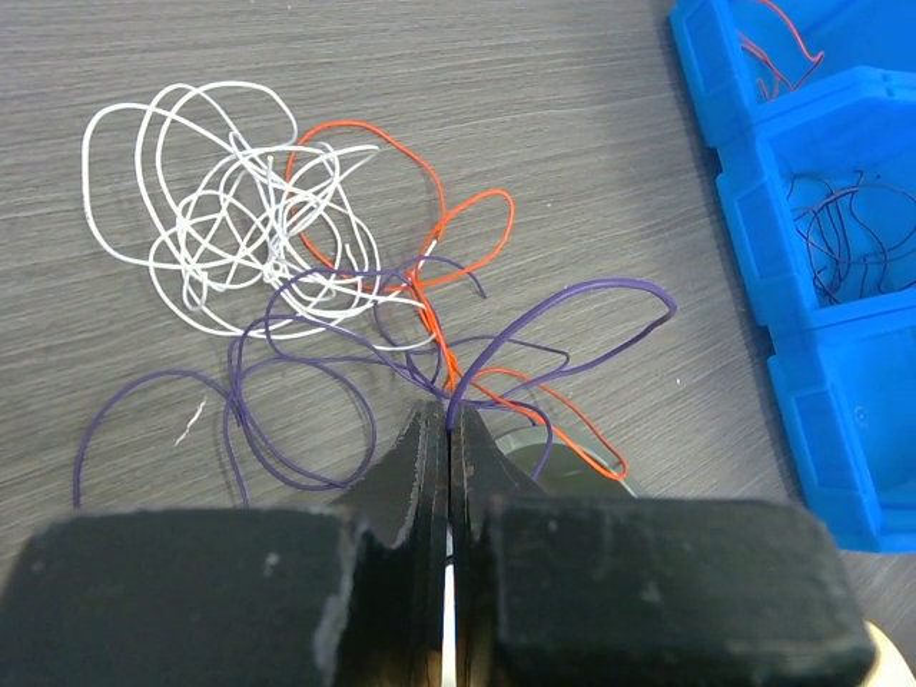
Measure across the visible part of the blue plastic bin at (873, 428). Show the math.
Physical size ≈ 15.4 cm
Opposite edges: (842, 324), (842, 546)
Size in the image = 546 - 324 = 222 px
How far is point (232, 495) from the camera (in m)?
0.263
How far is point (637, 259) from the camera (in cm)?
40.2
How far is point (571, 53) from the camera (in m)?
0.420
